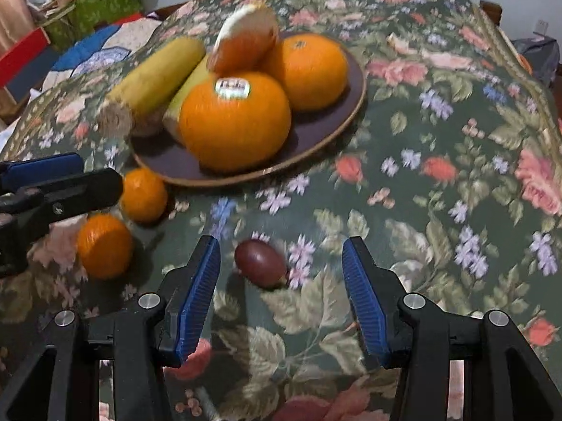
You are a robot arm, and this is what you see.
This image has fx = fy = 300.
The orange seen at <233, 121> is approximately 6.4 cm in width.
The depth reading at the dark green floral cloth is 16.1 cm.
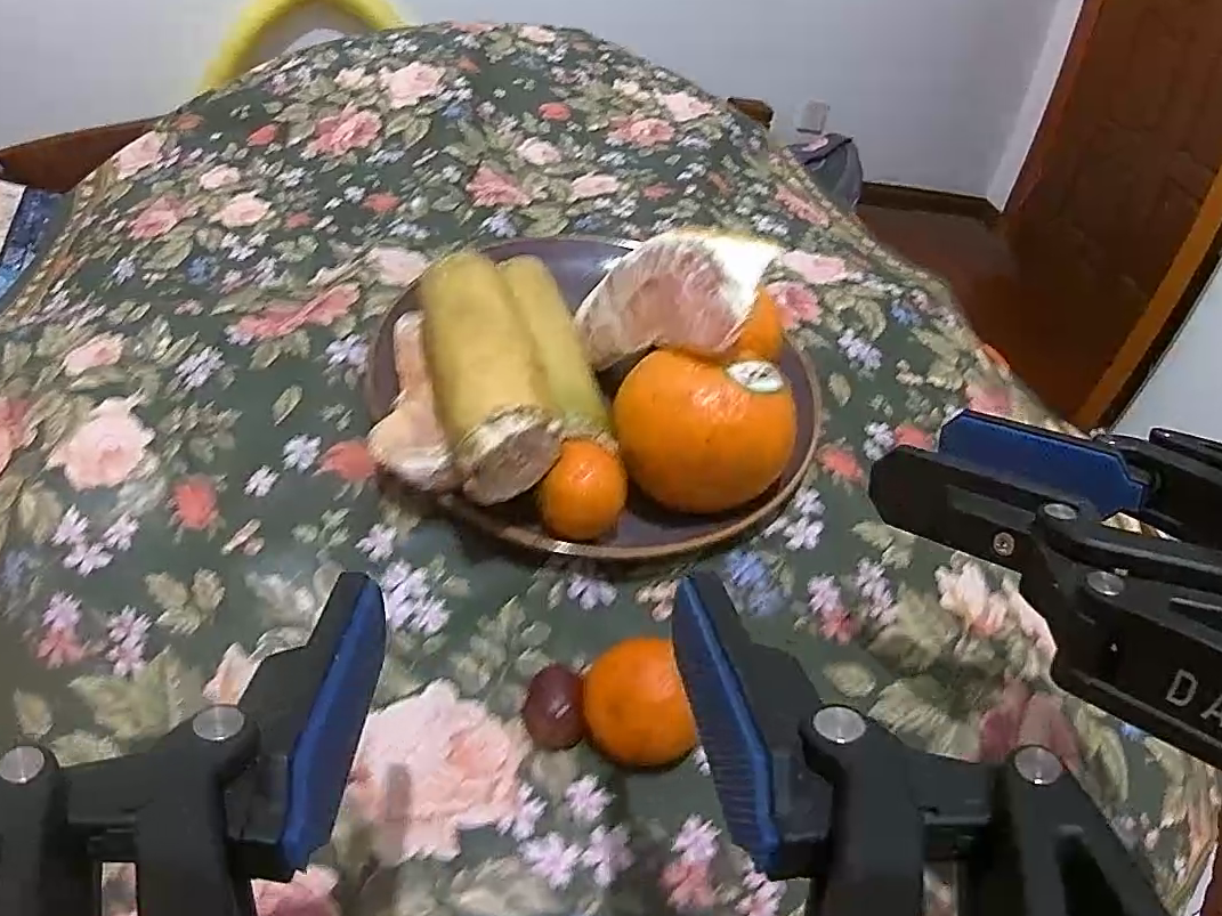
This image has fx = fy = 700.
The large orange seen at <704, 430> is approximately 6.4 cm in width.
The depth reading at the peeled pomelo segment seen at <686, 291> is 24.6 cm.
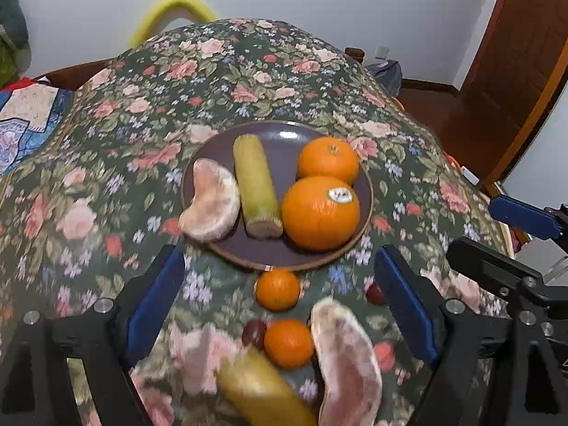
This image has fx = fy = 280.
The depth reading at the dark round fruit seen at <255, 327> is 18.3 cm.
